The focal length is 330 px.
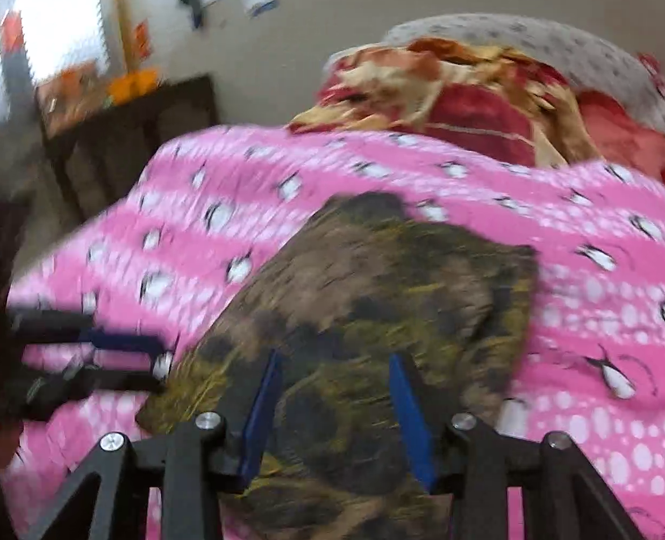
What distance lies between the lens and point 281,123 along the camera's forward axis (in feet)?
5.33

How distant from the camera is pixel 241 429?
0.08 m

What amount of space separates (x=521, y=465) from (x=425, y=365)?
13.5 centimetres

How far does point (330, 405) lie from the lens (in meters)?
0.18

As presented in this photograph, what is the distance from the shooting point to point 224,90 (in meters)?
1.66

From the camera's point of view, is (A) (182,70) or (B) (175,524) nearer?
(B) (175,524)

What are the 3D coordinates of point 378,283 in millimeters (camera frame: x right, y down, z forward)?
(34, 10, 244)

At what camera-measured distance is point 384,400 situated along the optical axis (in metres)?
0.18

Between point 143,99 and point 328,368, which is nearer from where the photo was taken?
point 328,368

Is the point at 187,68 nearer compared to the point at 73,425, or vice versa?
the point at 73,425

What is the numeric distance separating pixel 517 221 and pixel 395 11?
3.949 feet

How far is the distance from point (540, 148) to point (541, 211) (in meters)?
0.41

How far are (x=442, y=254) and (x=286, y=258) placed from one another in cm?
13.1

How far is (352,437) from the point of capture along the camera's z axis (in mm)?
170

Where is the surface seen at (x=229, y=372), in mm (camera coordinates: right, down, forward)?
(-68, 68, 202)

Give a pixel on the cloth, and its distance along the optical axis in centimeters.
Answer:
[373, 315], 22.3 centimeters

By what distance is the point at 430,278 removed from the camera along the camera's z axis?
0.805 ft

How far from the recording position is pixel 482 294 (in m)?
0.23
